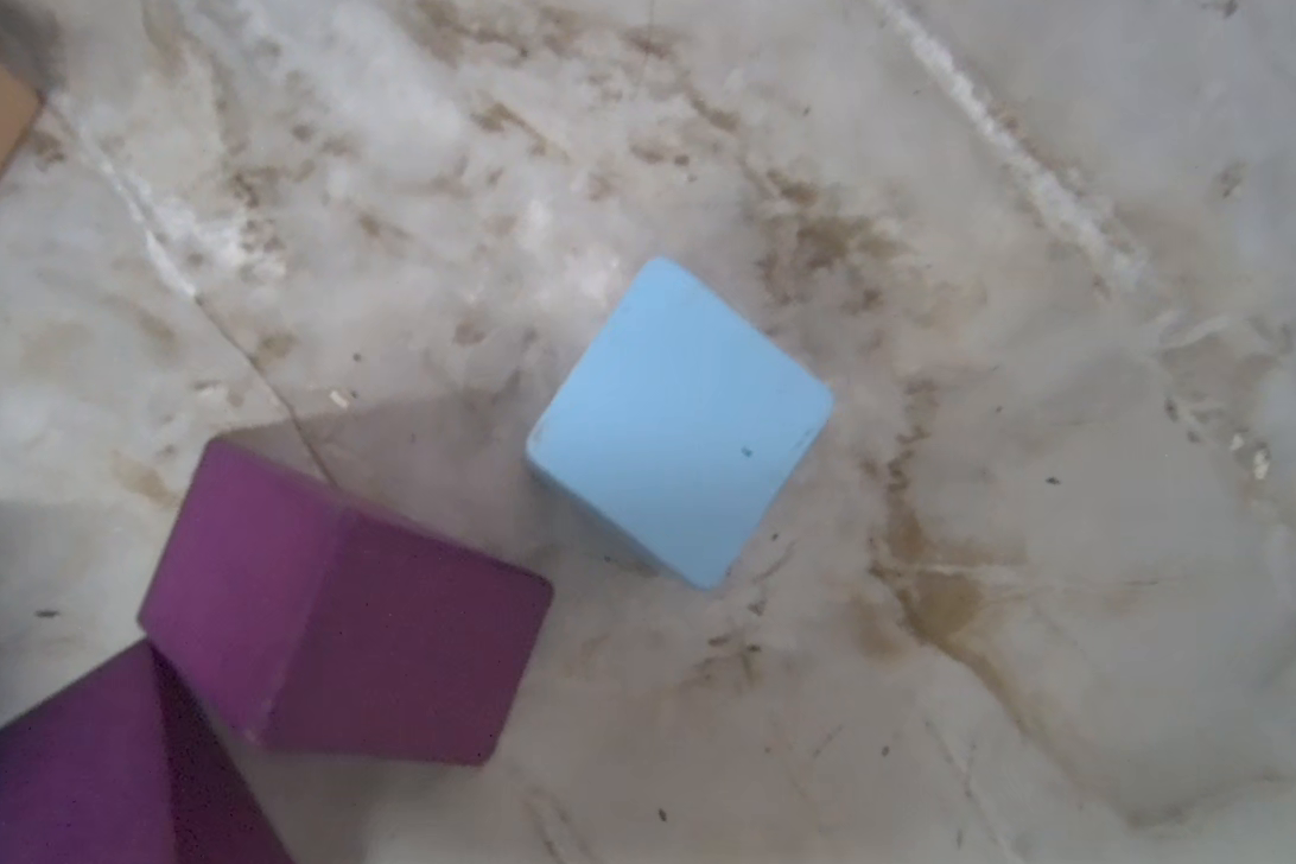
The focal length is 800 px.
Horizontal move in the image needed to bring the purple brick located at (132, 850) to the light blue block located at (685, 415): right.
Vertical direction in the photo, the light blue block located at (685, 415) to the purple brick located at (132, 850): down.
